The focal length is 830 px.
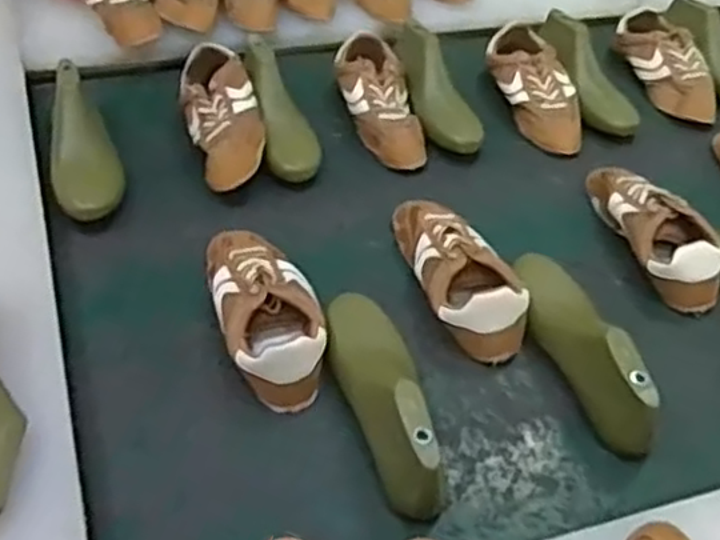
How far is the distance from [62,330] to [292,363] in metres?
0.247

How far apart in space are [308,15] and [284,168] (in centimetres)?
33.1

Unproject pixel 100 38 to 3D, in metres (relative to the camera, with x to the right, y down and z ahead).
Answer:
(-0.370, -0.331, 1.184)

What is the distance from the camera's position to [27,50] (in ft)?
3.757

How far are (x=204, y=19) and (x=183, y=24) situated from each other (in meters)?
0.032

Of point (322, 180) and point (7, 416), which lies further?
point (322, 180)

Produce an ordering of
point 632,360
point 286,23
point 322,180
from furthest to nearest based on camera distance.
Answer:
point 286,23, point 322,180, point 632,360

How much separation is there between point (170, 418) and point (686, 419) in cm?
53.1

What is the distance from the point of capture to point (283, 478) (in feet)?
2.547

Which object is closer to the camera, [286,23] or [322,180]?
[322,180]

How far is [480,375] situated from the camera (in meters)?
0.897

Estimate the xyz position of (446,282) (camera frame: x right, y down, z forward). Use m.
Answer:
(0.094, 0.013, 0.917)

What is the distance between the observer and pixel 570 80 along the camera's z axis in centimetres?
123.2

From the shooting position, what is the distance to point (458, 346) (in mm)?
913

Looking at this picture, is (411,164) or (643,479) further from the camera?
(411,164)

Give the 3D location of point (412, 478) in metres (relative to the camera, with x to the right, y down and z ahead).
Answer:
(0.045, 0.180, 0.719)

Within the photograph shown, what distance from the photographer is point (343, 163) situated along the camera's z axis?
3.669ft

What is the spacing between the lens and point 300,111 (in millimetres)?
1161

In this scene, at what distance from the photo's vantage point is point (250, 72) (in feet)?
3.677

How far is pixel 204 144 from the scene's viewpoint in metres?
1.052

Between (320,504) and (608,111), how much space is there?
75.4 cm

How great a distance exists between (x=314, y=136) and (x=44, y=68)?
0.389 metres

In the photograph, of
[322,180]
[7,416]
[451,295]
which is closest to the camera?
[7,416]
